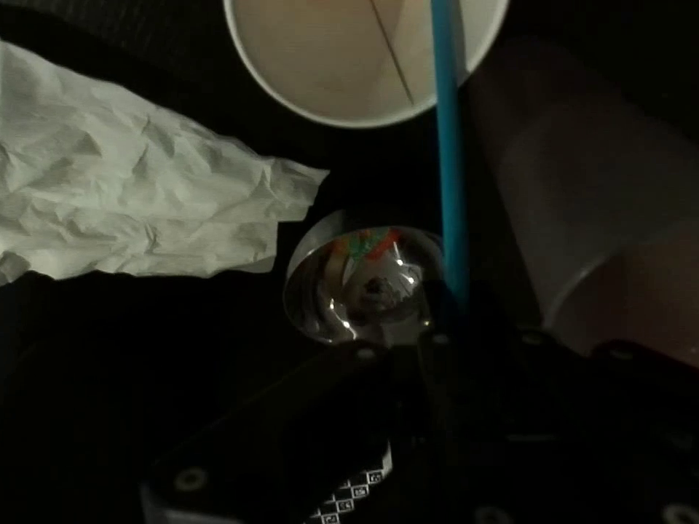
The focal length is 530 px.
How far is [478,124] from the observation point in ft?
1.001

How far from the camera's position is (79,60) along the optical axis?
27.8 centimetres

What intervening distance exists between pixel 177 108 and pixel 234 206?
0.066m

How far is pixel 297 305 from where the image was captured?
1.161ft

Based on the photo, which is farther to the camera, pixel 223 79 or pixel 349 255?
pixel 349 255

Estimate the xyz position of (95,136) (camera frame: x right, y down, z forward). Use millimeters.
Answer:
(-146, -72, 308)

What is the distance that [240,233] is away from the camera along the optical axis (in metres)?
0.371

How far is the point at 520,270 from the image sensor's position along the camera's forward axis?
443 mm

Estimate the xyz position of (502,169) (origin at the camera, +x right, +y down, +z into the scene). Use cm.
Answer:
(7.4, -4.5, 25.9)

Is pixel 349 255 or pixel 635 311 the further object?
pixel 349 255

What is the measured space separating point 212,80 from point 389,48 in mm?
122

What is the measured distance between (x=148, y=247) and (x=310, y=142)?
0.137 m

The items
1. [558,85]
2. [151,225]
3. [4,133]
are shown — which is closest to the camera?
[558,85]

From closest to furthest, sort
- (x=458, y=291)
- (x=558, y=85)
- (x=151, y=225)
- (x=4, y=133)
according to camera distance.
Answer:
(x=458, y=291), (x=558, y=85), (x=4, y=133), (x=151, y=225)

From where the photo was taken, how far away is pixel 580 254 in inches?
7.24

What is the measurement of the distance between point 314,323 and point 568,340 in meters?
0.185

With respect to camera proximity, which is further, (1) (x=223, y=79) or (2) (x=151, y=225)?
(2) (x=151, y=225)

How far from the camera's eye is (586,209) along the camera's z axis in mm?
191

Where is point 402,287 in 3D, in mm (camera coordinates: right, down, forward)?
(37, 18, 377)

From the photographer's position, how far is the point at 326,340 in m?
0.377

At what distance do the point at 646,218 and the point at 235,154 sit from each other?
22.1 cm

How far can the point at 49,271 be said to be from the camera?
37.0cm

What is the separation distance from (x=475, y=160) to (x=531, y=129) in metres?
0.114
